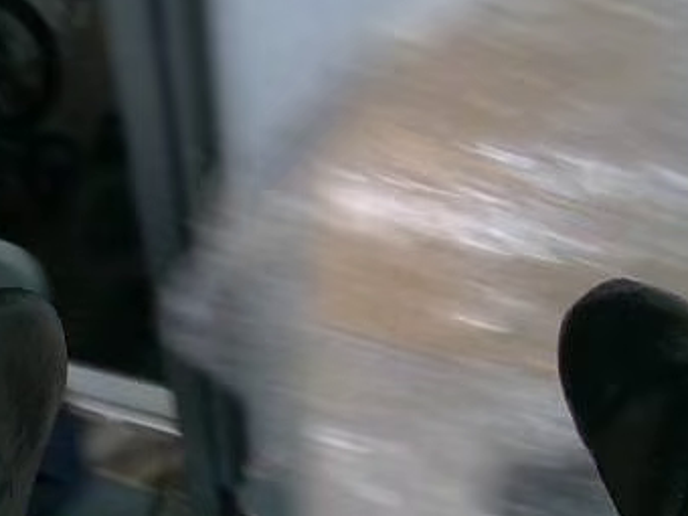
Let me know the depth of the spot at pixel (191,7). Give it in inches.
30
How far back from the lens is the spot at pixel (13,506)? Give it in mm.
83
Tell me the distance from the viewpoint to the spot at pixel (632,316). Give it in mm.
95
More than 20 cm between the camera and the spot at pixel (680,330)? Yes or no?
No.
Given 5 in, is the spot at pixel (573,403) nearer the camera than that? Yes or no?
Yes.
